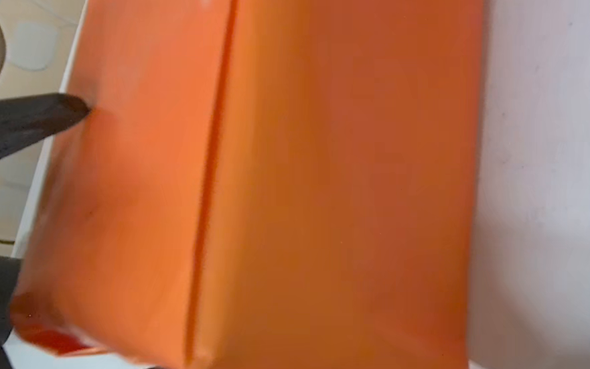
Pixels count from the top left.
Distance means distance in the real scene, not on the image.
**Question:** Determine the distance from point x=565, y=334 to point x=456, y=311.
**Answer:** 2.6 cm.

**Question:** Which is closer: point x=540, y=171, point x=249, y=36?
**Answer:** Point x=249, y=36.

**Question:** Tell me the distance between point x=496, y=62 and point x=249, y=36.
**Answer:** 7.8 cm.

